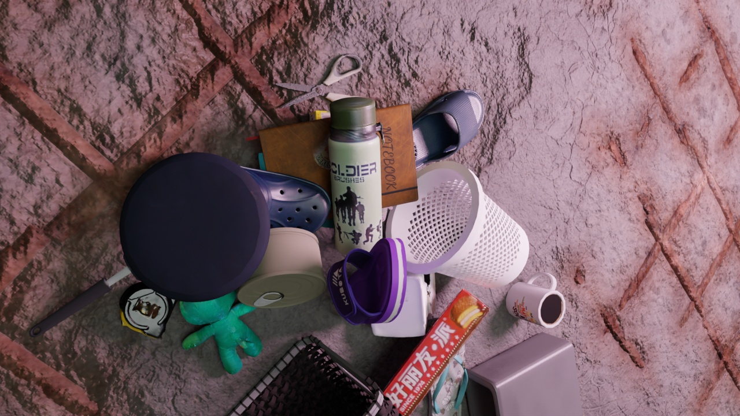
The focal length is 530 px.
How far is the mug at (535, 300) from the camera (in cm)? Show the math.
Edges: (505, 300), (565, 300)
True size parallel to the image plane ~ 12.1 cm
Size in the image = 565 - 505 = 60 px
Depth = focal length * true size / size in the image = 530 * 12.1 / 60 = 106.9 cm
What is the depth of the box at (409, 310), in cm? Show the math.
Edges: (371, 324), (426, 324)
True size parallel to the image plane ~ 9.9 cm
Size in the image = 426 - 371 = 55 px
Depth = focal length * true size / size in the image = 530 * 9.9 / 55 = 95.4 cm
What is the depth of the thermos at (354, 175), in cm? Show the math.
Edges: (352, 97), (354, 249)
True size parallel to the image plane ~ 22.7 cm
Size in the image = sqrt((354 - 352)**2 + (249 - 97)**2) = 152 px
Depth = focal length * true size / size in the image = 530 * 22.7 / 152 = 79.2 cm
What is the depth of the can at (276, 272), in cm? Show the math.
Edges: (239, 289), (325, 288)
True size parallel to the image plane ~ 12.7 cm
Size in the image = sqrt((325 - 239)**2 + (289 - 288)**2) = 86 px
Depth = focal length * true size / size in the image = 530 * 12.7 / 86 = 78.3 cm
